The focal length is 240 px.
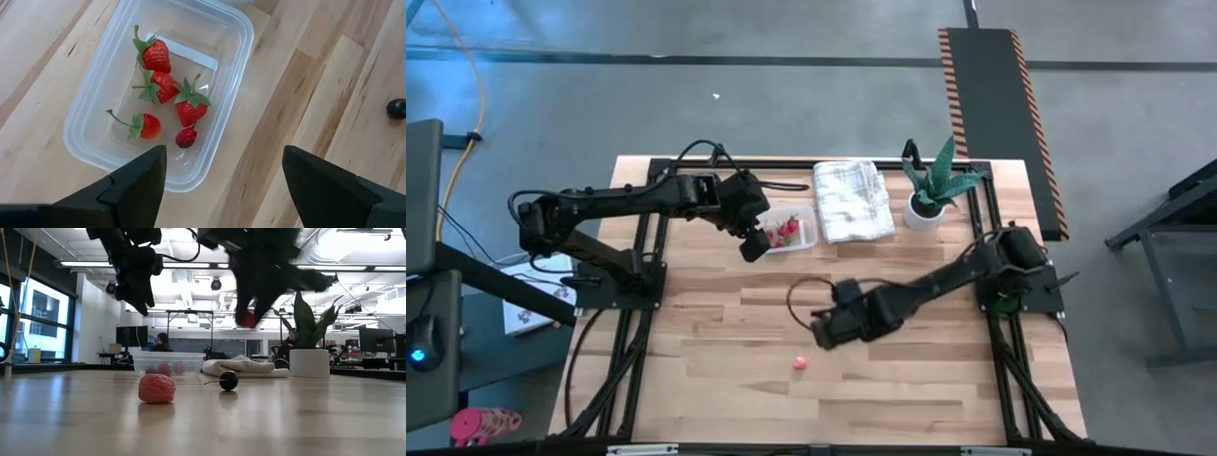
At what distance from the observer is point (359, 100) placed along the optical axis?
0.285m

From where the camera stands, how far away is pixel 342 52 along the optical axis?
291mm

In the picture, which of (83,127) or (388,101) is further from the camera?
(388,101)

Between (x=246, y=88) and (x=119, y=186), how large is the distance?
0.221 metres

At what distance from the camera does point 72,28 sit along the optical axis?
0.253 meters

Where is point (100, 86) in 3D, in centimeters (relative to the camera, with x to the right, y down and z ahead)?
(-8.9, -2.4, 21.0)

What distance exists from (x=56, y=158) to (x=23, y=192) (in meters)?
0.042

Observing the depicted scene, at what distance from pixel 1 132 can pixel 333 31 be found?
0.384 metres

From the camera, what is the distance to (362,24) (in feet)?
0.986

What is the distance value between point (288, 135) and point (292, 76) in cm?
6.9

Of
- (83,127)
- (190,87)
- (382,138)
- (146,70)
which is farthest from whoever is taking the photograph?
(382,138)

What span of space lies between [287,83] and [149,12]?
17.7 cm

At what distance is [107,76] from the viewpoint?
21.5 centimetres

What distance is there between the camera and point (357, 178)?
7.2cm

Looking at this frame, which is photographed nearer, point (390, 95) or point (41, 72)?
point (41, 72)

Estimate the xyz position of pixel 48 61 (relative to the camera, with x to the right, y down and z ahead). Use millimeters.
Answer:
(-158, -53, 246)

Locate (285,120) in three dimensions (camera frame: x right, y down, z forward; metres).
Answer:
(0.095, 0.008, 0.270)

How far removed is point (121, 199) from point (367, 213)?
0.062m

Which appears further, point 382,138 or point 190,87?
point 382,138

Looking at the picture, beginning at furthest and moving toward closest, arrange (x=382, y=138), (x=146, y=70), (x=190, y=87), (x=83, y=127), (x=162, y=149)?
1. (x=382, y=138)
2. (x=190, y=87)
3. (x=146, y=70)
4. (x=83, y=127)
5. (x=162, y=149)

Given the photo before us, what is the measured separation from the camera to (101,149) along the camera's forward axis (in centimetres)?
24.0

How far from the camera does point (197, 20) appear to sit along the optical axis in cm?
27.3

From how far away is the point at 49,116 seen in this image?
23.9 cm
